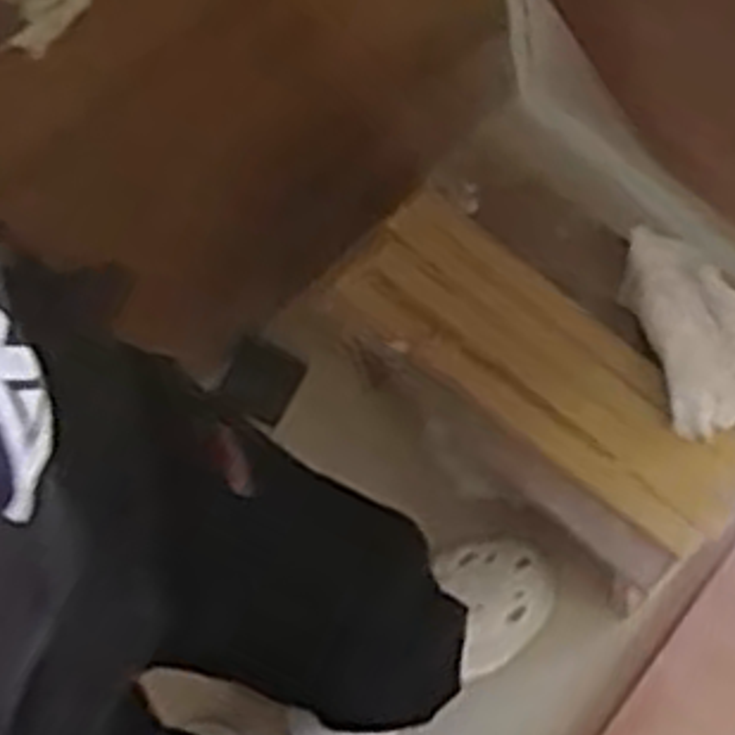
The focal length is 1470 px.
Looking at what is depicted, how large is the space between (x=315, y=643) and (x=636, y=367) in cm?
36.6

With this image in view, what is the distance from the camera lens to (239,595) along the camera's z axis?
1.284 metres

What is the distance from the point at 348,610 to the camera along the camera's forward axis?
49.79 inches

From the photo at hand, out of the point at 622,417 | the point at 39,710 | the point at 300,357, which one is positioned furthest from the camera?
the point at 300,357

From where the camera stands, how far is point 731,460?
1.229 metres

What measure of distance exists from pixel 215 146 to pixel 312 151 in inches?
4.45

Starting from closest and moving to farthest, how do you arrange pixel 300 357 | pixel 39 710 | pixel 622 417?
pixel 39 710 → pixel 622 417 → pixel 300 357

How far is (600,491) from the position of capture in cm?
123.9

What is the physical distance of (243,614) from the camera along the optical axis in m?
1.289

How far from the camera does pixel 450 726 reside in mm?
1358

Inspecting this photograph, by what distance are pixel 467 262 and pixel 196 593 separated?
0.377 metres

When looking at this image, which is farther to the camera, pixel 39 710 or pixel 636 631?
pixel 636 631

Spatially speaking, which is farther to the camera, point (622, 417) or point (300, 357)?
point (300, 357)

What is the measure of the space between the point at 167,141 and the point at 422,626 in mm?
488

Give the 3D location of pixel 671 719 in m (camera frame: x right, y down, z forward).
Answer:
(0.266, 0.306, 1.288)

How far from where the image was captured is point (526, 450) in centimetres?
126.7

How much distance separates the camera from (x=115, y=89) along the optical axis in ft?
3.652

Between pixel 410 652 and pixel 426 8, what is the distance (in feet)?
1.862

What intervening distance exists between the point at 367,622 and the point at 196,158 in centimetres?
45.5

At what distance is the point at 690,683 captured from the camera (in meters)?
1.313

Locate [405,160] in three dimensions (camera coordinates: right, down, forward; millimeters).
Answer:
(38, -209, 1469)

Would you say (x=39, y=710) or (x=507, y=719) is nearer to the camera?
(x=39, y=710)

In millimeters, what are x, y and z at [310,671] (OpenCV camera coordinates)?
(-48, 261, 1296)
